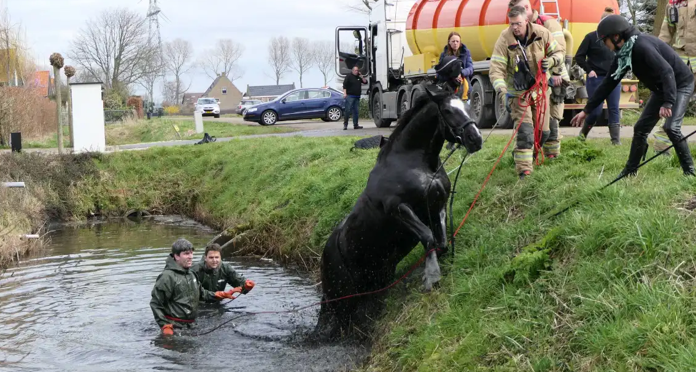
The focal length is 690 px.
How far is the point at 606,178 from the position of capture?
23.1 ft

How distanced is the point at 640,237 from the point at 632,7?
3081cm

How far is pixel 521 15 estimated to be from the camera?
7461 millimetres

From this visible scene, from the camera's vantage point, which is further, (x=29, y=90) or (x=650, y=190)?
(x=29, y=90)

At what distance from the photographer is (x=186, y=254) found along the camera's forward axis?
7711 millimetres

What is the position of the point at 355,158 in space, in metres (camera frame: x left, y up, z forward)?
(-0.13, 0.50, 12.57)

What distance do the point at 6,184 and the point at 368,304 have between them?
32.2 feet

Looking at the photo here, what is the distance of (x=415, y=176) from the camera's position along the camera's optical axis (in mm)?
6363

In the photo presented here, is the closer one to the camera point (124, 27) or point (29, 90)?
point (29, 90)

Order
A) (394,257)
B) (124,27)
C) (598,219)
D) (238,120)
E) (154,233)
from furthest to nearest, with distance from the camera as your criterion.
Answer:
(124,27) > (238,120) > (154,233) > (394,257) > (598,219)

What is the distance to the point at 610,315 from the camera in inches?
177

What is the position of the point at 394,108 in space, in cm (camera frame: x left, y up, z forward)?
(-148, 246, 2206)

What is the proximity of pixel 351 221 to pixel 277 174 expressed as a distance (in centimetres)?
751

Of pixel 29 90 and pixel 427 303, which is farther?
pixel 29 90

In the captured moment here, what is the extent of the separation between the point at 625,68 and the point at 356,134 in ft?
46.7

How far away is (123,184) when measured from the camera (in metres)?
17.5

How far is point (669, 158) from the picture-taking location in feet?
24.2

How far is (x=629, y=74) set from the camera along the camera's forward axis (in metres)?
16.4

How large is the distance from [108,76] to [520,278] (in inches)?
2692

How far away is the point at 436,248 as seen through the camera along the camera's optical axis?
6296mm

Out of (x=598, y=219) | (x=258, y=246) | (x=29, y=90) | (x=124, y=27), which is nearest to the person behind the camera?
(x=598, y=219)

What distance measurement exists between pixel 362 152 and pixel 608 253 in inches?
312

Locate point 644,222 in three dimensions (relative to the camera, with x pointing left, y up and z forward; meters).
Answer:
(-2.23, -0.28, 5.19)
